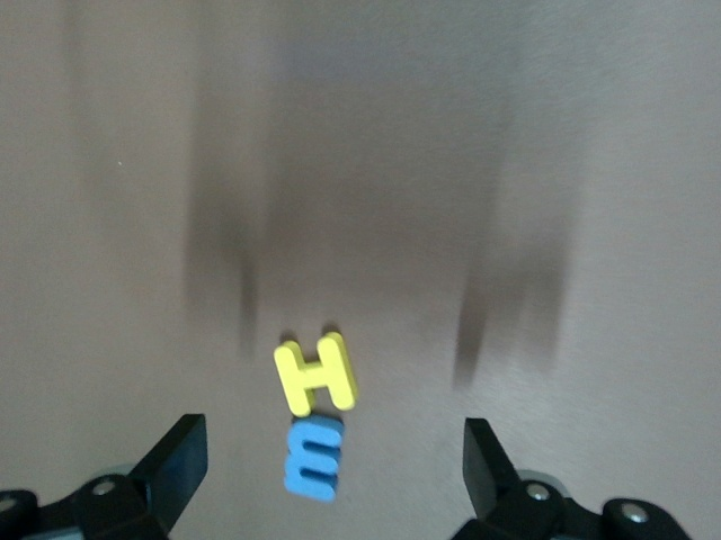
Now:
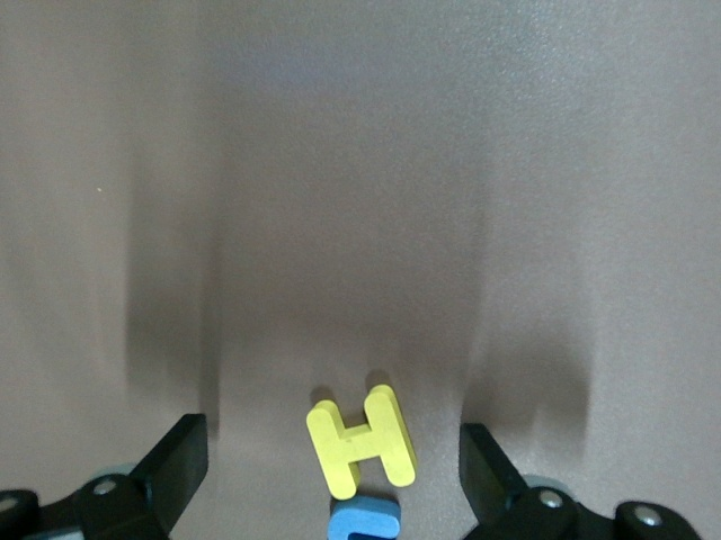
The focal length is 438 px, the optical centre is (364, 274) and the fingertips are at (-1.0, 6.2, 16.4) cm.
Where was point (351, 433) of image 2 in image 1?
[307, 367]
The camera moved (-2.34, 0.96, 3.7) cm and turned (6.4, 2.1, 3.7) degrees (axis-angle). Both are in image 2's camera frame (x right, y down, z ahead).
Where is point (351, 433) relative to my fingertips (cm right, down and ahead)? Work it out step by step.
Match in image 1: (307, 367)
Lens distortion: small
With the camera's turn undone = (307, 367) rotated by (-6.4, -2.1, -3.7) degrees = (297, 424)
Disparity in x = 297 - 351 = -54 px
Pixels from centre = 297 - 364 = -67 px
Depth = (focal length · move right - pixels from centre · move ahead) / disparity = (438 · (-2.34) - (-67) · 3.7) / (-54) = (-1024.92 - (-247.9)) / (-54) = -777.02 / (-54) = 14.4 cm
Right of the camera = (x - centre x) · depth / focal length = (351 - 364) · 14.4 / 438 = -0.4 cm
Down from the camera = (y - centre y) · depth / focal length = (433 - 274) · 14.4 / 438 = 5.2 cm
Offset = (right, down, depth) - fingertips = (-0.4, 5.2, 14.4) - (-1.0, 6.2, 16.4) = (0.6, -1.0, -2.0) cm
Between the fingers? maybe
